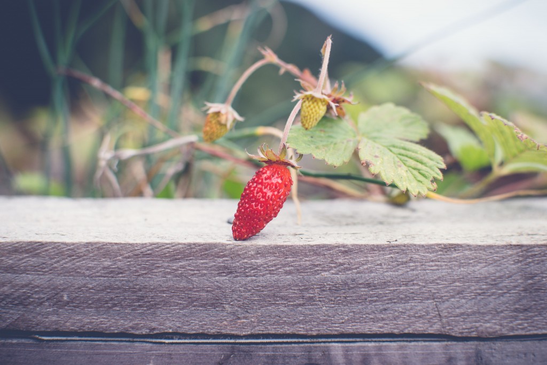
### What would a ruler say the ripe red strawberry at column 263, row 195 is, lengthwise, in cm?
Around 2.3 centimetres

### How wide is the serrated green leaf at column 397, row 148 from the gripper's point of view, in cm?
Around 1.9 centimetres

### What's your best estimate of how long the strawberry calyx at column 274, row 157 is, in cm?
Around 1.2 centimetres

